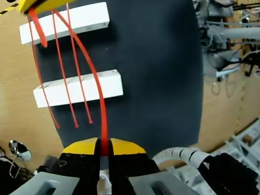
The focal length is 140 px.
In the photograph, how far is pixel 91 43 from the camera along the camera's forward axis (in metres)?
0.451

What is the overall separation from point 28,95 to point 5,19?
2.971 feet

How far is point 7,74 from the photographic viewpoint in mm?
1045

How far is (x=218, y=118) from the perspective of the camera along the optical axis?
1.813 metres

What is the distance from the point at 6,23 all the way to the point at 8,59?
41.0cm

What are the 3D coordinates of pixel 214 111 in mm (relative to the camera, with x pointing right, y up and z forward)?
(1221, -239, 1745)

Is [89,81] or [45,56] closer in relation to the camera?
[89,81]

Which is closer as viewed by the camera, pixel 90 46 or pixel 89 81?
pixel 89 81

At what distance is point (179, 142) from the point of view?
682mm

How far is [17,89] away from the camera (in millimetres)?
1126

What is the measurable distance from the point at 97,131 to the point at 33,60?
1046mm

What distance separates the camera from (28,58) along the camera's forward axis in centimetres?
105.3

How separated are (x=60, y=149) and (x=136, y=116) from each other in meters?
1.335

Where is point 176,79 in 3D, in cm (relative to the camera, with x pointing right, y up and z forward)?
(19.5, 7.1, 56.1)

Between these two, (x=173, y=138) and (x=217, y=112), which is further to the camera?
(x=217, y=112)

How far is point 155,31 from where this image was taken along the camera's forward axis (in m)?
0.483

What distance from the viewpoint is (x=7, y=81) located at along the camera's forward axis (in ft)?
3.508
